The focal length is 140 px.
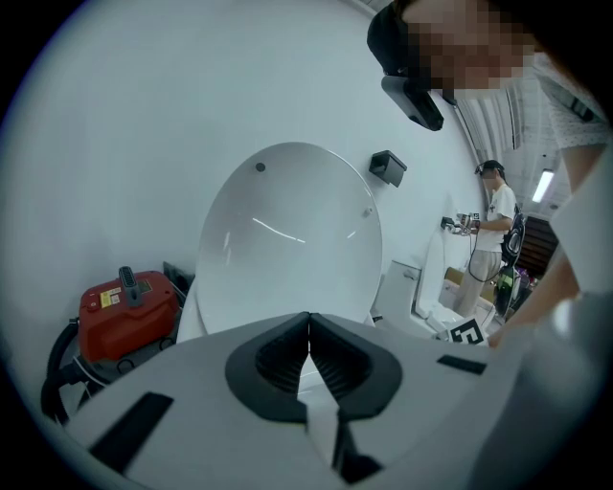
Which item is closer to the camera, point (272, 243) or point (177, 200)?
point (272, 243)

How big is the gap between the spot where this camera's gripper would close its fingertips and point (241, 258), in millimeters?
145

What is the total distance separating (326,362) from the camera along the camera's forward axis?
8.1 cm

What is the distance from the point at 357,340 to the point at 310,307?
219 mm

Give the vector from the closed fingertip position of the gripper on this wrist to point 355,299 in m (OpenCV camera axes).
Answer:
(0.099, 0.073, 0.202)

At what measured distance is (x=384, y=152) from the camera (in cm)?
57.8

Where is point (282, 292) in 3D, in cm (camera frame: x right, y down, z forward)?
(-4.7, 8.4, 24.1)

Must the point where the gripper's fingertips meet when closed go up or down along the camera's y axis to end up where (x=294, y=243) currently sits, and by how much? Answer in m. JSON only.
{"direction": "up", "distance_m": 0.054}

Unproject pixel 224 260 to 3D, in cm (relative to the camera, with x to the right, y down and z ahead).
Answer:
(-12.0, 2.4, 18.8)

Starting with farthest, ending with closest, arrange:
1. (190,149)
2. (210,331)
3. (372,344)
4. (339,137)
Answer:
(339,137) > (190,149) > (210,331) > (372,344)

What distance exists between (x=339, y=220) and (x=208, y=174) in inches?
19.11

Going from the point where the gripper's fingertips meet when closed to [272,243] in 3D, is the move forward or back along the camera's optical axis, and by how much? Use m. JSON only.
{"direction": "forward", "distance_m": 0.118}

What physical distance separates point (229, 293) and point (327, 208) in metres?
0.224

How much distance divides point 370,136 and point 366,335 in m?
0.860

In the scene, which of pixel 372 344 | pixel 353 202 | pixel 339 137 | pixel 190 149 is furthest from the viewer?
pixel 339 137

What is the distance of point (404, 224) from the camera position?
875mm

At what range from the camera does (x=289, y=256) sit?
0.245 meters

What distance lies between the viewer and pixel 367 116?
0.573 m

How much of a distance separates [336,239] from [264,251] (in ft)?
0.470

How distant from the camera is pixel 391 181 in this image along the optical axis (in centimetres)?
62.8

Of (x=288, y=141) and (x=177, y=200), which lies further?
(x=288, y=141)

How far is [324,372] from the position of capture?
0.271ft

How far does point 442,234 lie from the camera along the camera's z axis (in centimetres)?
123.1

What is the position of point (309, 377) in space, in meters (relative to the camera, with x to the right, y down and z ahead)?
(0.001, 0.229, 0.196)

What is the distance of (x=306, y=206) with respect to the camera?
25.2 centimetres

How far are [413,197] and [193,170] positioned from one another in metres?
1.220

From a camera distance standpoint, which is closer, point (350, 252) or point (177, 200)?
point (350, 252)
